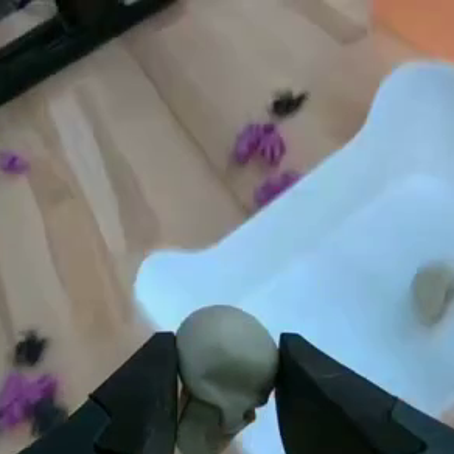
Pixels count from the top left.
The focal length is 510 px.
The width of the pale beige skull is 1.7 cm.
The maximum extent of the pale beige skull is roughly 3.0 cm.
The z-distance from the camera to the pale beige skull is 9.7 cm.
